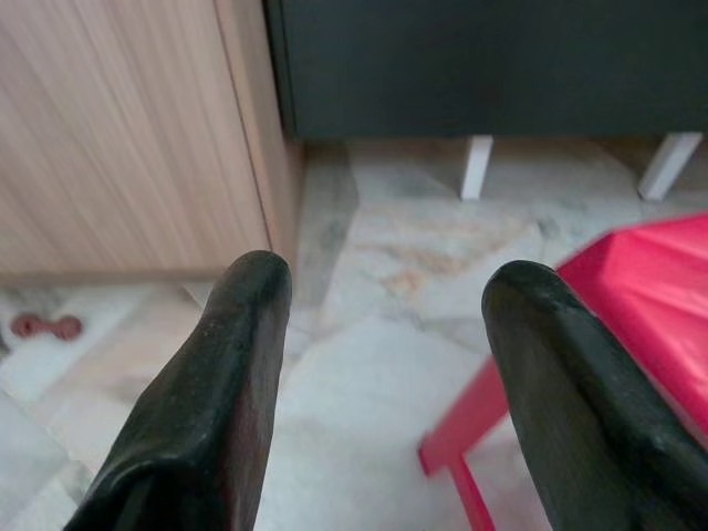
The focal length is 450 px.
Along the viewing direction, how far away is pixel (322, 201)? 0.948 m
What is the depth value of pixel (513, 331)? 0.090 m
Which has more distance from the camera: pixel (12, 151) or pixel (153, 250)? pixel (153, 250)
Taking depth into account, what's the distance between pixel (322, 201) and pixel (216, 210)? 0.361 m
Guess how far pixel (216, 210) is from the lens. 0.613 m
